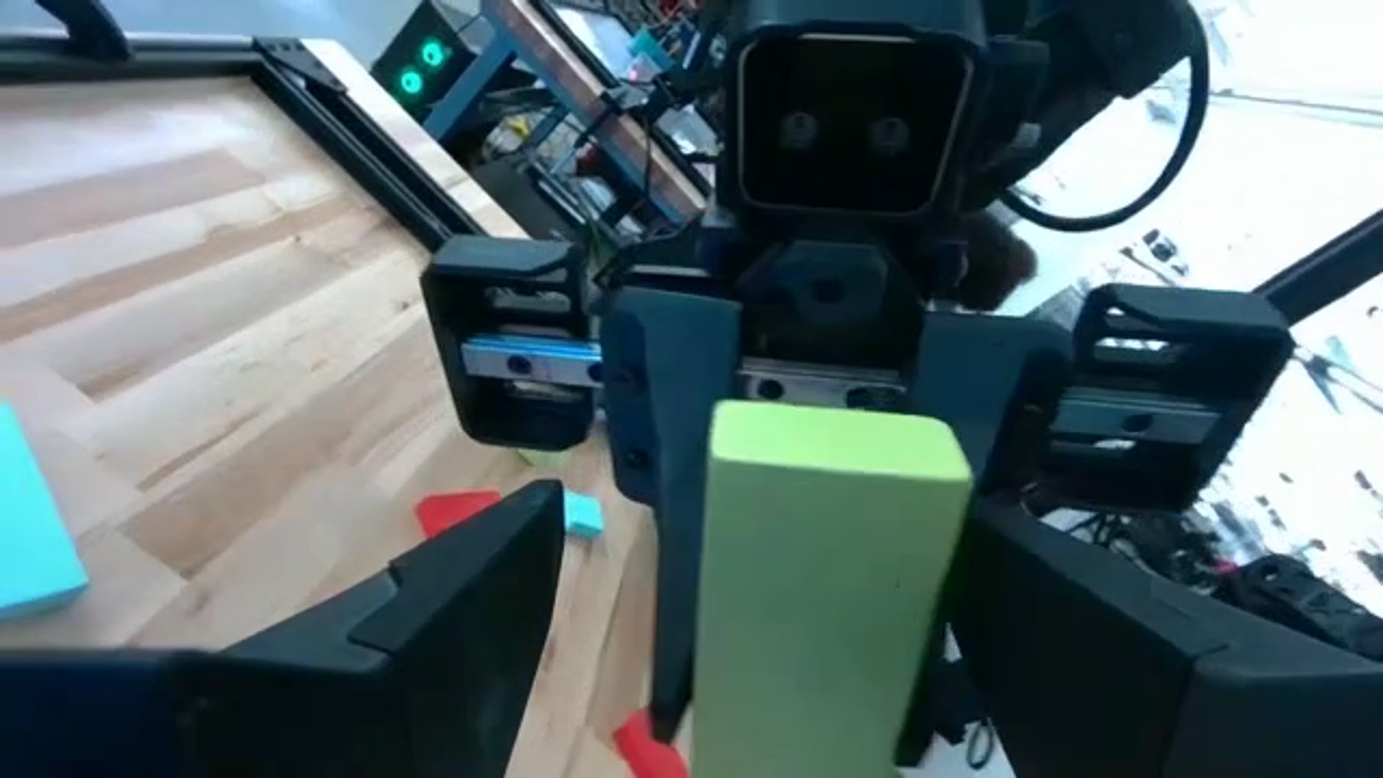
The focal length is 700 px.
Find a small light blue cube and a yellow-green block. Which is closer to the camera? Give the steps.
Small light blue cube: pixel (584, 521), depth ≈ 54.2 cm
Yellow-green block: pixel (837, 485), depth ≈ 8.8 cm
Compare the depths: 8.8 < 54.2
Answer: yellow-green block
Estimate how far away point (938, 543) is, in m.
0.090
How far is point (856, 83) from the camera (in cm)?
13.3
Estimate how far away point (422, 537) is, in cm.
43.2
